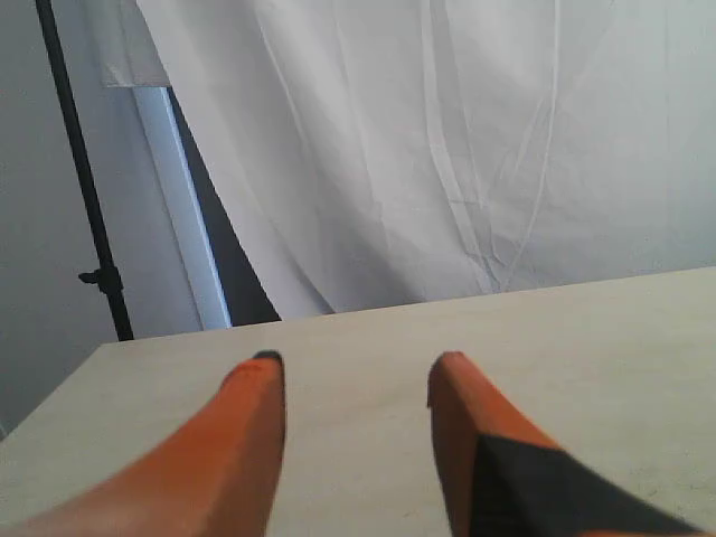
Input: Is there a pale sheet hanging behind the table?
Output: Yes, a whitish sheet hangs behind the table.
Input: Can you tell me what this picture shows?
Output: Two orange and black gripper fingers reach over a bare, light-coloured tabletop, with a wrinkled whitish sheet and a black pole behind it.
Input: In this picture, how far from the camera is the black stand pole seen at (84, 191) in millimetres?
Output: roughly 762 millimetres
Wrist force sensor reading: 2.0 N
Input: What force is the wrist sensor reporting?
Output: 2.0 N
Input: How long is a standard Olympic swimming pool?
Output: An Olympic swimming pool is 50 metres long.
